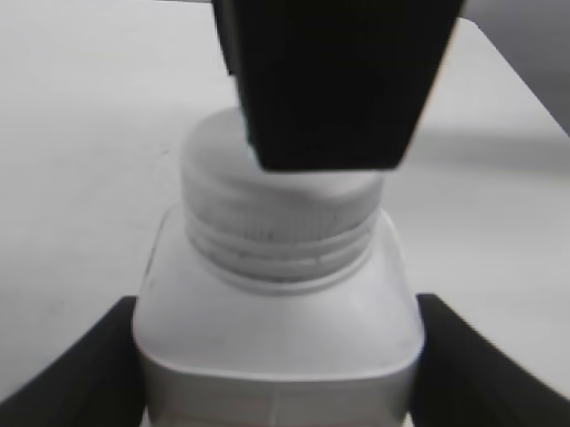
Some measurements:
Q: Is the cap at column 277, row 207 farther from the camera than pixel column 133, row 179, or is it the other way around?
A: Pixel column 133, row 179 is more distant.
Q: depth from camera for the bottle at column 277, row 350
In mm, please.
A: About 95 mm from the camera.
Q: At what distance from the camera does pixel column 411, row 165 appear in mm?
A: Approximately 335 mm.
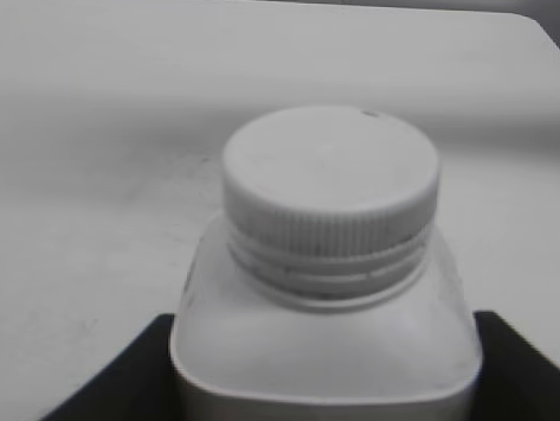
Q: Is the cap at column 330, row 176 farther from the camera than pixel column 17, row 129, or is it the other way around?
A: Pixel column 17, row 129 is more distant.
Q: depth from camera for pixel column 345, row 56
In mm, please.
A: About 464 mm from the camera.
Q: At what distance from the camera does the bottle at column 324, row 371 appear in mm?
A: Approximately 94 mm.
